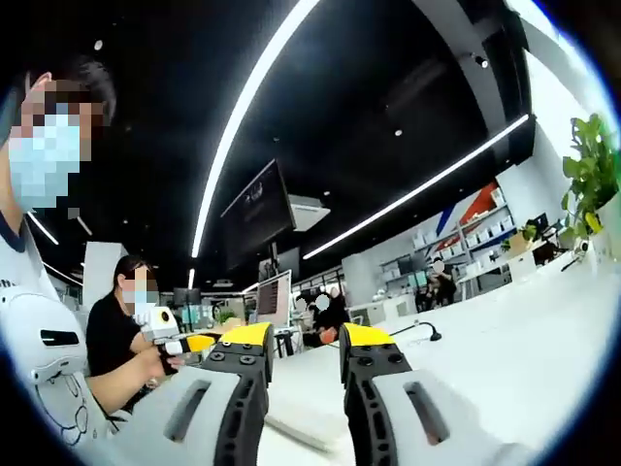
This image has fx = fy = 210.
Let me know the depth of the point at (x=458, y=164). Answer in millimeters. Approx. 2726 millimeters
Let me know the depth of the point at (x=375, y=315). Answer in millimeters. Approx. 3220 millimeters
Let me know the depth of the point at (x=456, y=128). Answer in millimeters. Approx. 2292 millimeters
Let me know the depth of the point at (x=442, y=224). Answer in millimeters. Approx. 4470 millimeters
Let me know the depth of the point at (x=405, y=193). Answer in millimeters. Approx. 3909 millimeters
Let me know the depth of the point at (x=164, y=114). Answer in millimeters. Approx. 1559 millimeters
